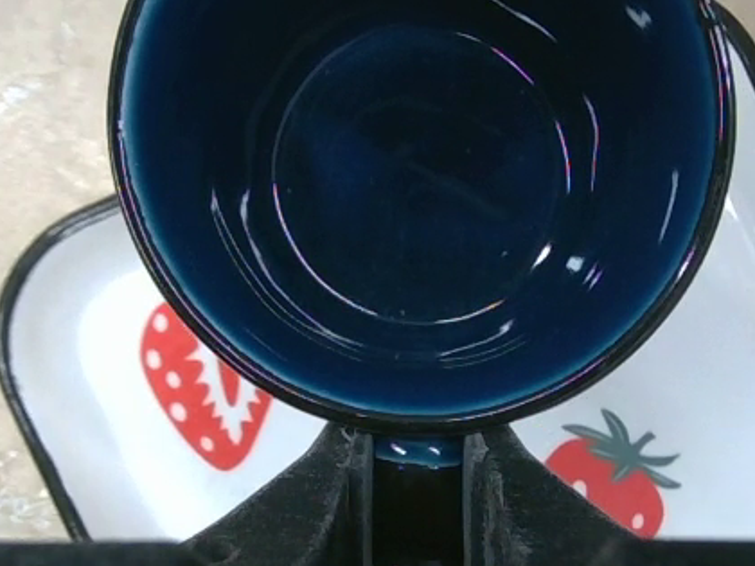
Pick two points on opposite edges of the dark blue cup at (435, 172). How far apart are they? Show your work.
Physical size ≈ 8.9 cm
Edge pixels: (115, 172), (727, 172)
Apparent size = 727 - 115 = 612 px
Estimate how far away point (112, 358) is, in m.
0.25
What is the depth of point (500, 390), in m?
0.12
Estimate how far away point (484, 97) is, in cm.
15.3
